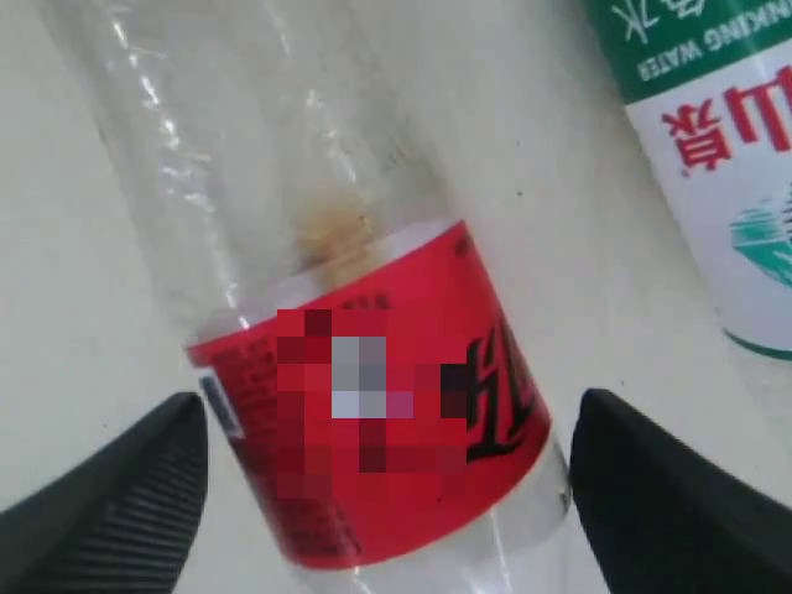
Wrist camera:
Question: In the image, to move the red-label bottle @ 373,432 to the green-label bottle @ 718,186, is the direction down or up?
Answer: Up.

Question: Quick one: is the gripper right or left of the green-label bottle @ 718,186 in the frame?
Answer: Left.

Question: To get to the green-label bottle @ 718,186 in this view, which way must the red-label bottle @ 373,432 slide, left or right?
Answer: Right.

